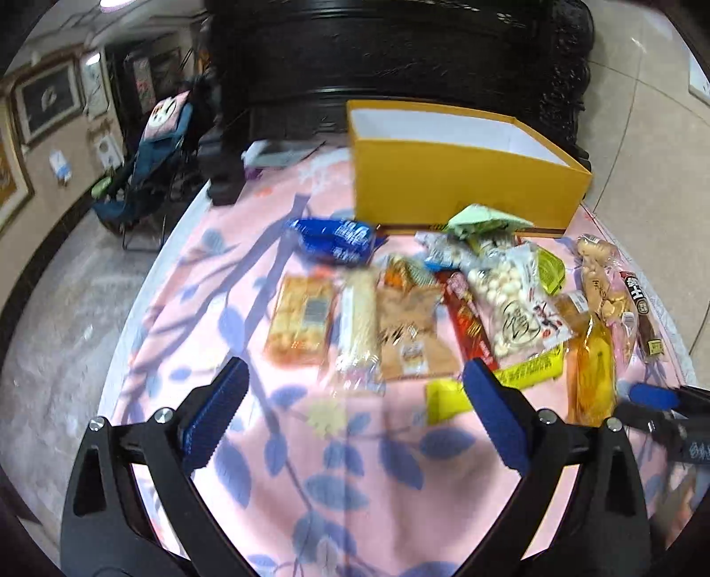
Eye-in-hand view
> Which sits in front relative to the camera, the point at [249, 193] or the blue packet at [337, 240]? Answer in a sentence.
The nearer one is the blue packet at [337, 240].
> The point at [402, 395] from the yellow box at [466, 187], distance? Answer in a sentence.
It comes to 22.3 cm.
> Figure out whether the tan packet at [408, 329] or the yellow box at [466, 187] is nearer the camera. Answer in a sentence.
That would be the tan packet.
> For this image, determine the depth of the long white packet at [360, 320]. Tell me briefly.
Roughly 21.8 cm.
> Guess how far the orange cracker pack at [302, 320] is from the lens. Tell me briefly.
21.1 cm.
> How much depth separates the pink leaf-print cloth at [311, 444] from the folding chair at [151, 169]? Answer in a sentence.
The gap is 105.0 cm.
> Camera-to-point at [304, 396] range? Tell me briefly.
19.8 cm or so.
